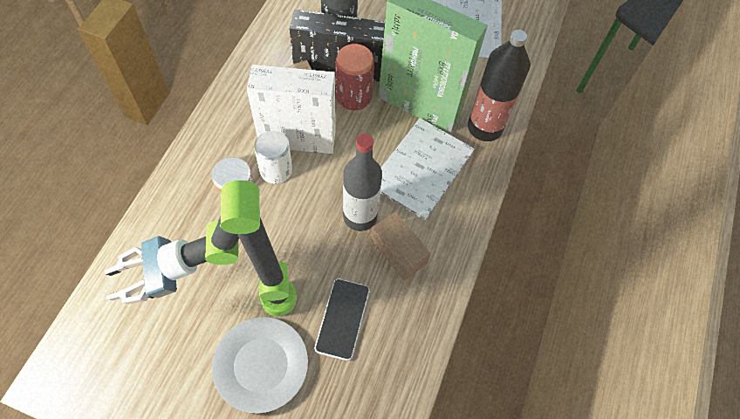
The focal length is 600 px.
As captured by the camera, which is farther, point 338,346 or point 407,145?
point 407,145

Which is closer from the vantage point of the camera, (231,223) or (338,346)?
(231,223)

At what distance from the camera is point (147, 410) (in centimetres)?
113.3

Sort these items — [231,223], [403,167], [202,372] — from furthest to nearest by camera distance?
1. [403,167]
2. [202,372]
3. [231,223]

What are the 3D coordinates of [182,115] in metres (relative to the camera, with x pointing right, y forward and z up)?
(-0.774, 2.489, 0.388)

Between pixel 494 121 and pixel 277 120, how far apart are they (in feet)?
1.602

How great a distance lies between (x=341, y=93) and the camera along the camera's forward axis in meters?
1.419

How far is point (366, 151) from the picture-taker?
42.26 inches

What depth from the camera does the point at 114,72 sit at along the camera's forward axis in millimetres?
2183

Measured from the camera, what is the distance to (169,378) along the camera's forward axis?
3.809 feet

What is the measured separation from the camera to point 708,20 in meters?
1.580

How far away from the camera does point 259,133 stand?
1.356m

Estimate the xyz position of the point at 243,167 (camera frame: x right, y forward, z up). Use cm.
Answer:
(-28.3, 134.0, 9.4)

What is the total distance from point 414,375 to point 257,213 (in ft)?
1.715

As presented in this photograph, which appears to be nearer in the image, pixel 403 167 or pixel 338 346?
pixel 338 346

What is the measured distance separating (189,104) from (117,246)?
1359mm

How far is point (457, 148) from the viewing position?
1.413 metres

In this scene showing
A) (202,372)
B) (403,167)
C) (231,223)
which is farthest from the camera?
(403,167)

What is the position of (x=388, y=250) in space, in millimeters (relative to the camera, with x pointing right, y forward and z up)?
(39, 1243, -84)

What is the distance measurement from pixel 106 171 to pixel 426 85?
153.5 cm

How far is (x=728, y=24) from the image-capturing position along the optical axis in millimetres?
1412

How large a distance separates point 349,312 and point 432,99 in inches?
20.48

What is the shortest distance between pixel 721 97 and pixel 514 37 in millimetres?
487
